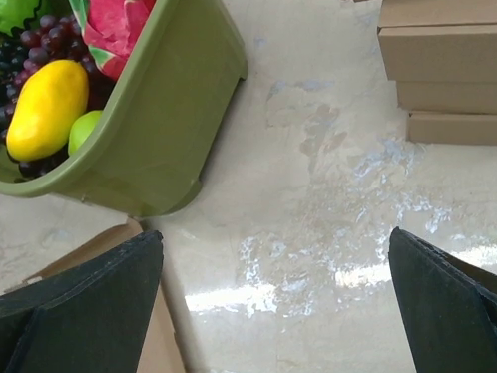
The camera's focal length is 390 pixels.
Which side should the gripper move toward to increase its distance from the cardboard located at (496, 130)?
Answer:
left
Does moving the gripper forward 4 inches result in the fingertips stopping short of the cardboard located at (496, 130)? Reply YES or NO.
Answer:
YES
